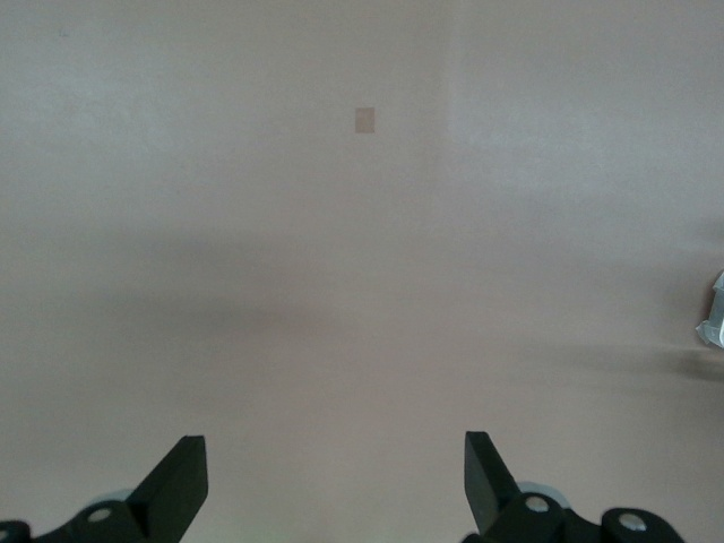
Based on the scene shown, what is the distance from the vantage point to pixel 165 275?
0.573m

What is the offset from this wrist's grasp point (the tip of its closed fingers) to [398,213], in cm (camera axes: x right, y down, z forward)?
(5.2, -14.2, 38.9)

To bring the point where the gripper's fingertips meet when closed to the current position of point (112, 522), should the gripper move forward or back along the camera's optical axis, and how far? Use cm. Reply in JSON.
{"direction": "back", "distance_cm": 6.3}

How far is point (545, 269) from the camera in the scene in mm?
565

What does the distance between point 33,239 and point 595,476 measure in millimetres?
835

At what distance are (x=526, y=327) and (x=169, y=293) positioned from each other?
47.6cm

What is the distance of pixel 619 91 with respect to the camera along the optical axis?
0.521m

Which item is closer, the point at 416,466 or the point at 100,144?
the point at 100,144

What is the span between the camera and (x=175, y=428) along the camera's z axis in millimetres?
616

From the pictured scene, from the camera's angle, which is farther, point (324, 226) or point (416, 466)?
point (416, 466)

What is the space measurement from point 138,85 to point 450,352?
1.694ft

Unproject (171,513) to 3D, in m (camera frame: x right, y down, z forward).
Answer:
(-0.055, 0.067, 0.123)

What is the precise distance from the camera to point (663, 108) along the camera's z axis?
20.66 inches

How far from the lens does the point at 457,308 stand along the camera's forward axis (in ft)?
1.893

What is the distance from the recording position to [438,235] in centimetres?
55.9

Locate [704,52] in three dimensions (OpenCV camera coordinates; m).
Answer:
(0.398, -0.263, 0.512)

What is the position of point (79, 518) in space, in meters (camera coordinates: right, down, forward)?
(-0.068, 0.058, 0.103)

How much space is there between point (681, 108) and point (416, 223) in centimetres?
34.6

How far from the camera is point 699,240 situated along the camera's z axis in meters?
0.556

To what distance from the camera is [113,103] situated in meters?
0.531

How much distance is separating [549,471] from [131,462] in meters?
0.600

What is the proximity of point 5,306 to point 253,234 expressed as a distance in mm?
354

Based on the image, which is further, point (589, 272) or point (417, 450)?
point (417, 450)

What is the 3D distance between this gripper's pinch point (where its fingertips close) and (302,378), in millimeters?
448

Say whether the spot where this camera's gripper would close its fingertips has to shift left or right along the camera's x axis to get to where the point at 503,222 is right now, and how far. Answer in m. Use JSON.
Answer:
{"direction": "right", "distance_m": 0.186}
